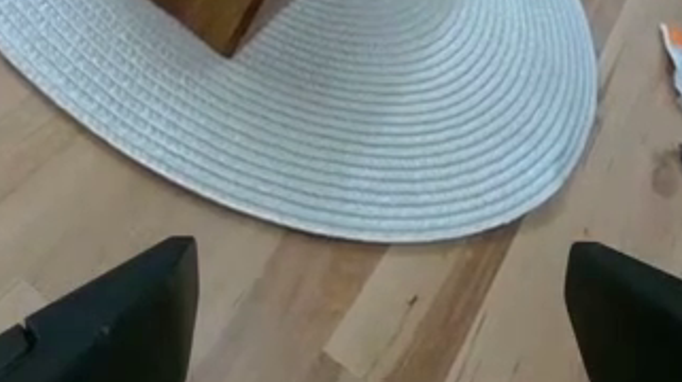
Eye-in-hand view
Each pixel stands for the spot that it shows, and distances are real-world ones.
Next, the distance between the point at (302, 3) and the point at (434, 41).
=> 7.4 cm.
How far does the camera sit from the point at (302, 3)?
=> 31.7 cm.
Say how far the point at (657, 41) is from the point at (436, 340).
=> 31.6 cm.
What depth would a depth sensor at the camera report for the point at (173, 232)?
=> 23.5 cm.
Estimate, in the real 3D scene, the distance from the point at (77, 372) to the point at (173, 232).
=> 17.2 cm.
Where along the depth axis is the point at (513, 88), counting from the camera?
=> 36.0 cm.
